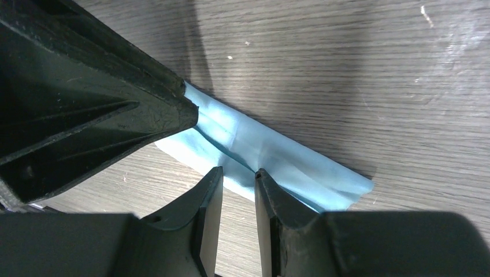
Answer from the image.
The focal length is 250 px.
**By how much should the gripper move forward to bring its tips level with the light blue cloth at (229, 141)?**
1.2 cm or so.

